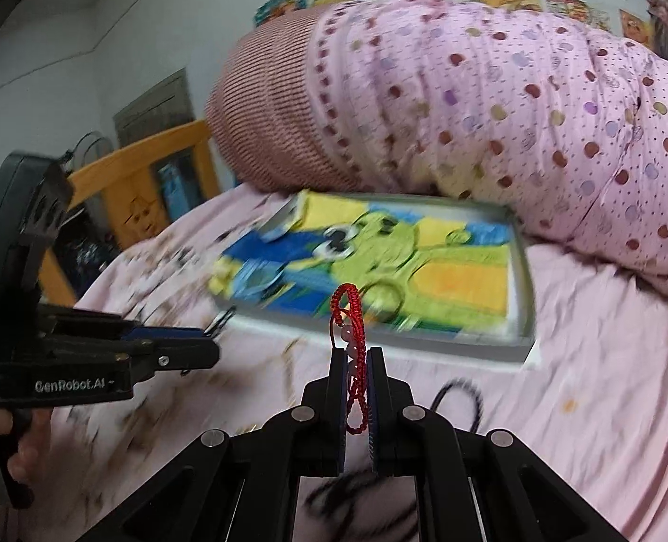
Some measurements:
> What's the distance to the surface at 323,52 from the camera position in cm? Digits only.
34.3
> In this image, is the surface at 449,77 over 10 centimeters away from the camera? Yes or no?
Yes.
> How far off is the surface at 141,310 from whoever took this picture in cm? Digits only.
34.0
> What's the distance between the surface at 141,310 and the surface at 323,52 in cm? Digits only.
45.2
